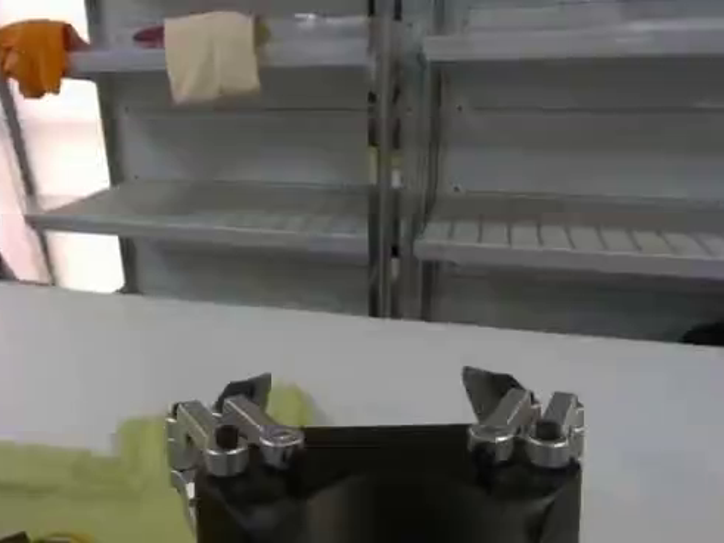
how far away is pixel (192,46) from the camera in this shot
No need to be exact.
95 cm.

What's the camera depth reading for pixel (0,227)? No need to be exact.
209 cm.

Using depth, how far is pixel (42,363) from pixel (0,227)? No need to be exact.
207 cm.

